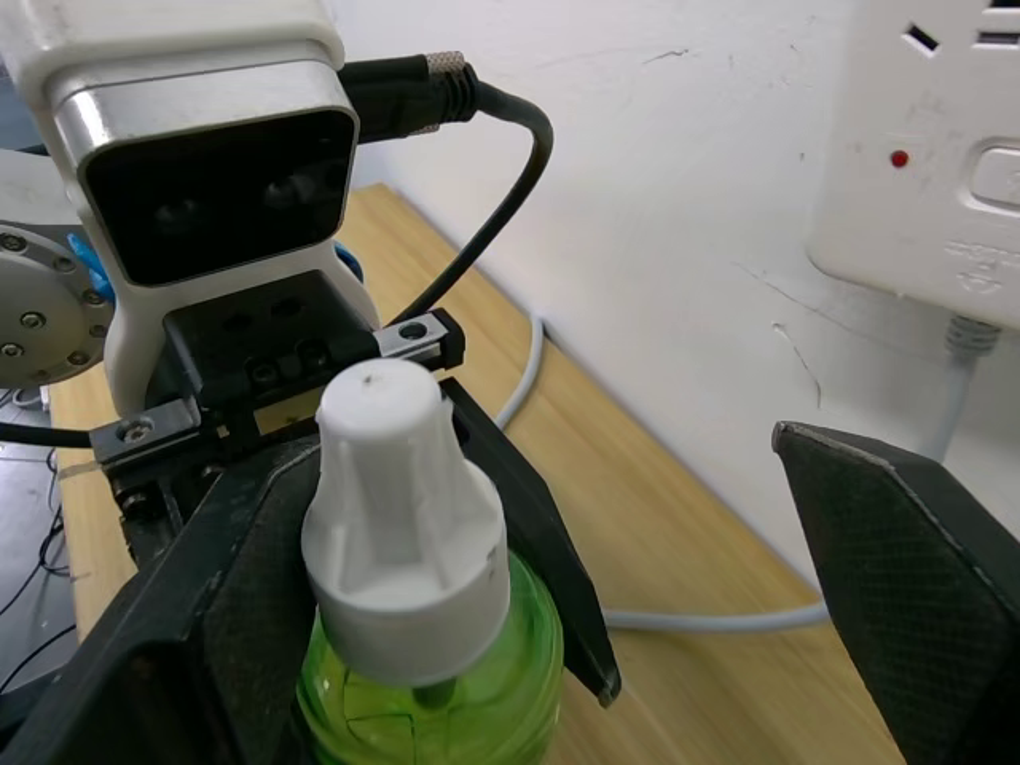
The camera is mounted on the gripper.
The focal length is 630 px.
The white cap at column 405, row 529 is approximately 0.025 metres in width.
